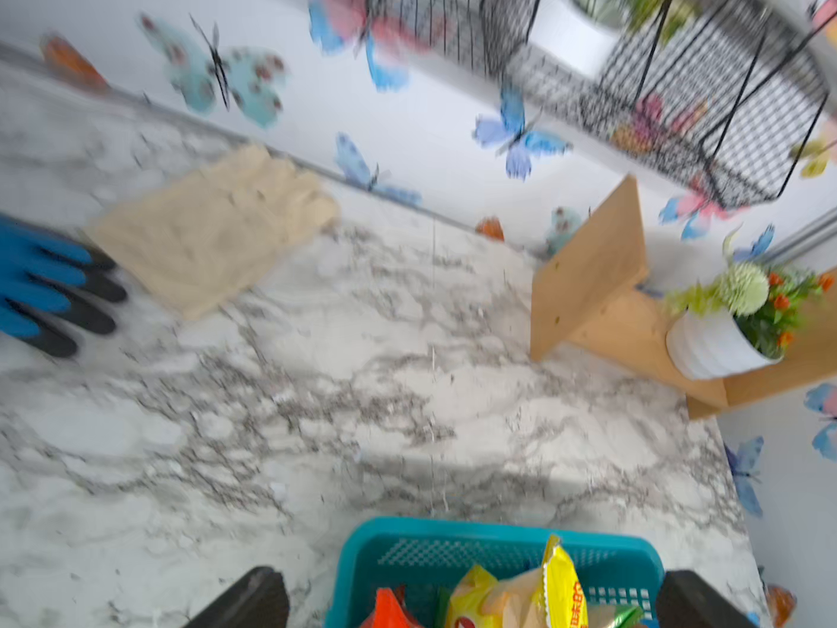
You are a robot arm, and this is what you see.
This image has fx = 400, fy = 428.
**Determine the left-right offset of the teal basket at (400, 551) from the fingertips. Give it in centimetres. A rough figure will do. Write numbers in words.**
Left six centimetres.

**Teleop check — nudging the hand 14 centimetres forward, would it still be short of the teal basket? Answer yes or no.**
Yes.

